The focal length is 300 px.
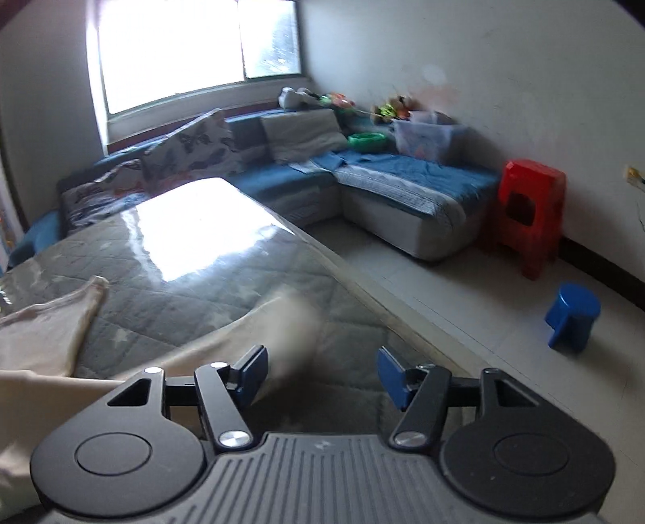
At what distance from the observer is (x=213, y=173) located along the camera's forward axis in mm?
1779

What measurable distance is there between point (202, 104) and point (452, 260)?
2460 millimetres

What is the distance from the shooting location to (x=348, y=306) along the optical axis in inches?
9.42

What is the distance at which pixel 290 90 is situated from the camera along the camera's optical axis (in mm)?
2051

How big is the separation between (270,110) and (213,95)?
67.6 cm

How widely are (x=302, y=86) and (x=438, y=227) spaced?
7.815ft

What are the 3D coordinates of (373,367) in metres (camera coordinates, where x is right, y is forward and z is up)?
(0.033, 0.189, -0.056)

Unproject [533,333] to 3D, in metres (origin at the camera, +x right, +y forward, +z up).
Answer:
(0.894, 1.027, -0.219)

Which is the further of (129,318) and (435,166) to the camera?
(435,166)

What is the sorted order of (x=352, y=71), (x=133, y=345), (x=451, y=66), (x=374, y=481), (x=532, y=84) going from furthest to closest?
(x=352, y=71) > (x=451, y=66) > (x=532, y=84) > (x=133, y=345) > (x=374, y=481)

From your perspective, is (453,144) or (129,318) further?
(453,144)

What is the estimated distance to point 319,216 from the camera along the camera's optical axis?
1.779m

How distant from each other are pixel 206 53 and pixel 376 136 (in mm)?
1907

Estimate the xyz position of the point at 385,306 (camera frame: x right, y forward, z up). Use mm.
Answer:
(51, 238, -21)

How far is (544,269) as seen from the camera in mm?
1356

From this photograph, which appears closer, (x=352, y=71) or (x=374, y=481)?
(x=374, y=481)

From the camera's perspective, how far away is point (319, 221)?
75.97 inches

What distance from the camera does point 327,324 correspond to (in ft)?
0.739

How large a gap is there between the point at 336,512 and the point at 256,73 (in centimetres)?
331.1

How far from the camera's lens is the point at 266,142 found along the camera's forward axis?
2.025m

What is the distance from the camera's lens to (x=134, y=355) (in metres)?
0.208

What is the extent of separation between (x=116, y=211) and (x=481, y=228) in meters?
2.051

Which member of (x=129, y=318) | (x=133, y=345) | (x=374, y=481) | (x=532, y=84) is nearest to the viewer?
(x=374, y=481)
